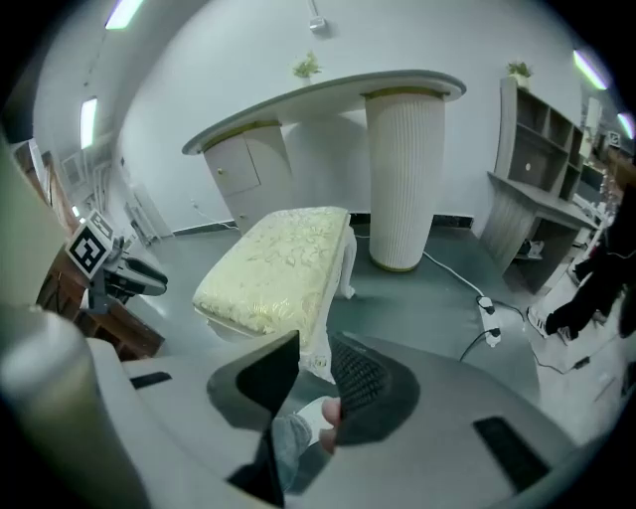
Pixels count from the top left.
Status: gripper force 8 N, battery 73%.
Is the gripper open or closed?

Slightly open

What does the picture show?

A wide-angle view from a gripper facing a cream patterned cushioned stool in front of a curved table with a fluted column leg, with a grey desk and shelves to the right.

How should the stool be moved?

Lift by its frame, don't drag it

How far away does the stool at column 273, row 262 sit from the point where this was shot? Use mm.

around 270 millimetres

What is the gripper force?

8 N

